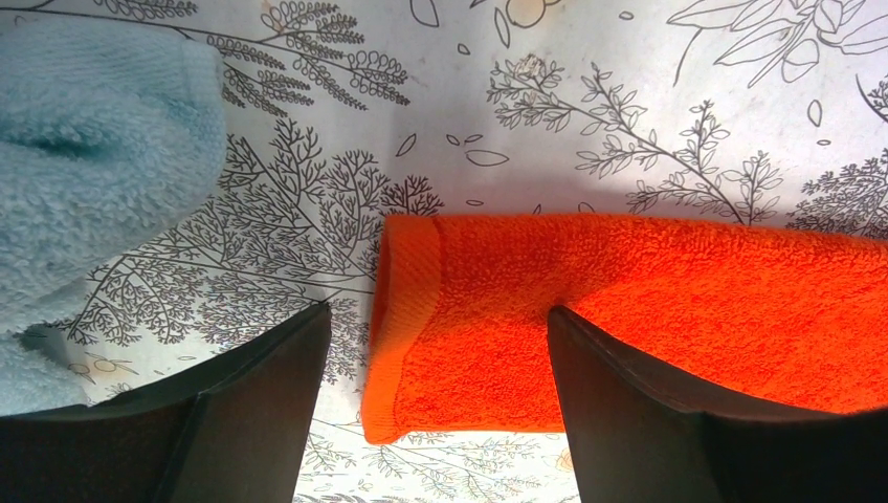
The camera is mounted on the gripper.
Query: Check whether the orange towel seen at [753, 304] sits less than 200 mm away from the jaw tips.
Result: yes
